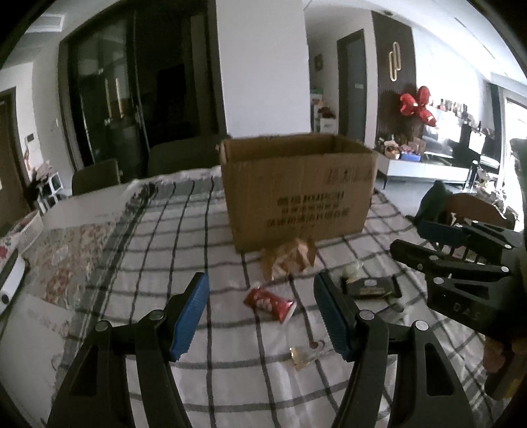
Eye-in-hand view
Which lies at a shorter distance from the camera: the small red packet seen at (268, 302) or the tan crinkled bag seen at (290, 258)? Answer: the small red packet
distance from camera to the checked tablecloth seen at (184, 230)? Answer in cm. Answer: 38.0 cm
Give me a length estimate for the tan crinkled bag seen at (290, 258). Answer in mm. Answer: 81 mm
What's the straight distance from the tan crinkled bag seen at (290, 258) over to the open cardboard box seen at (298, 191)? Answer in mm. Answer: 90 mm
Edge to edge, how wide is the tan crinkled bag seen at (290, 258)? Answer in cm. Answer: 4.6 cm
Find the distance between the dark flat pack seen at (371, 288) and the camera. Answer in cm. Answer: 23.0 cm
